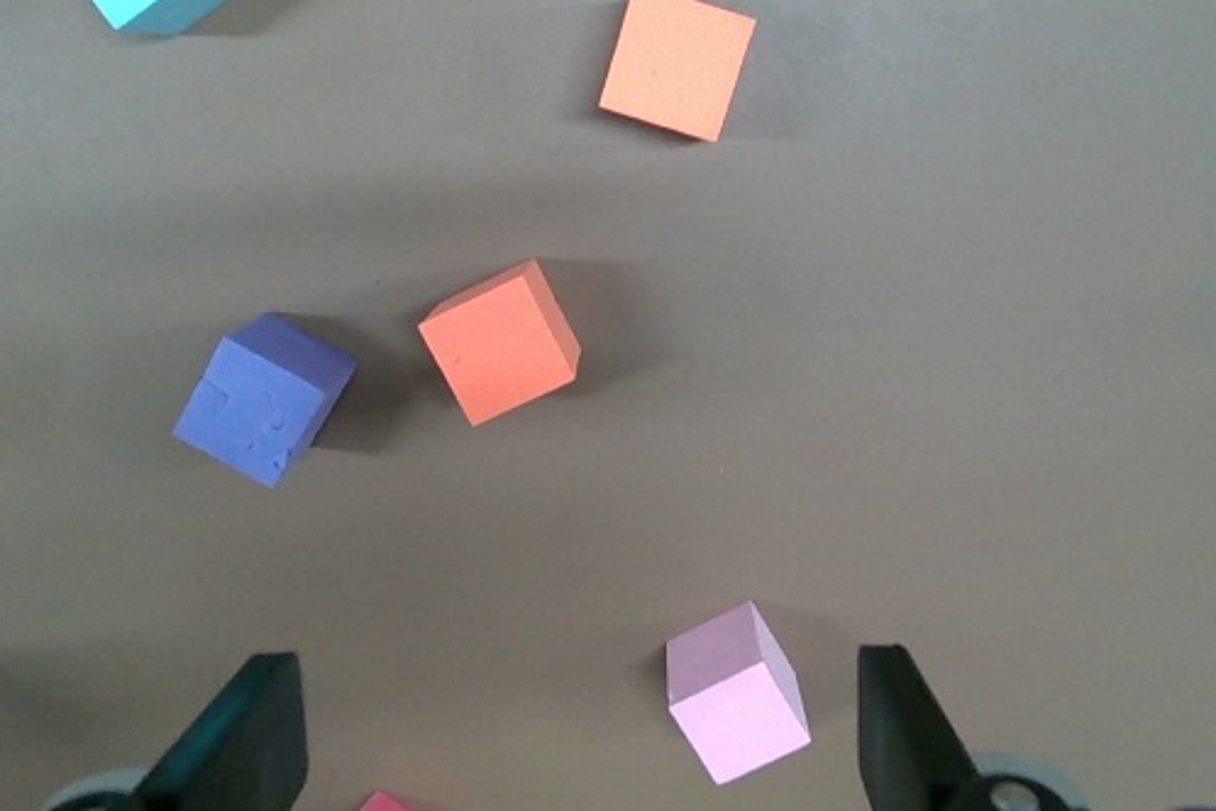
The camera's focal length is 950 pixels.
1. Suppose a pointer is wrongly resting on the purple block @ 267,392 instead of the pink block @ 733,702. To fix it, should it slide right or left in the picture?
right
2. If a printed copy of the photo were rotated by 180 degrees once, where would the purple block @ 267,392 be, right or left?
right
